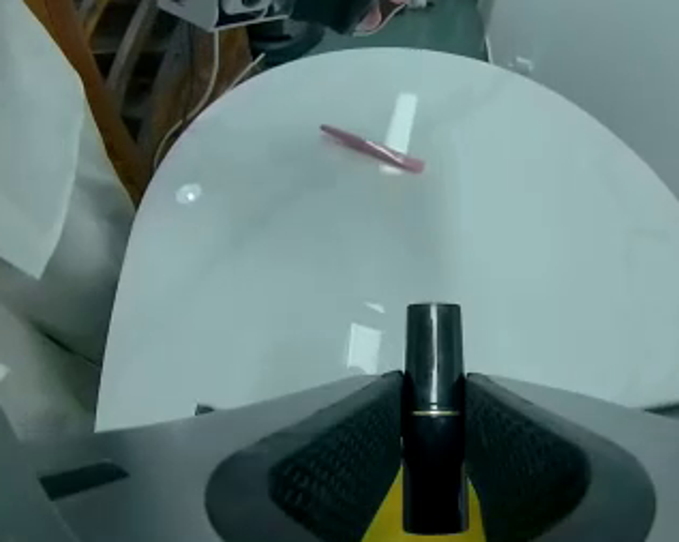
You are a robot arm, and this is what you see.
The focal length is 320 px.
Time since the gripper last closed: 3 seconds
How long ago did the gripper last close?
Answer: The gripper last closed 3 seconds ago.
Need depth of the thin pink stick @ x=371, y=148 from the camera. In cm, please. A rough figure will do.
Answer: 28
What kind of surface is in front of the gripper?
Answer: It is a glossy white tabletop with a rounded far edge.
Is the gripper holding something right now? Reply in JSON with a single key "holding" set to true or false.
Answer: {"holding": true}
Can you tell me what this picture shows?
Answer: A gripper holds a black, lipstick-like tube with a thin gold band over a shiny white table, where a slim pinkish-red object lies farther away.
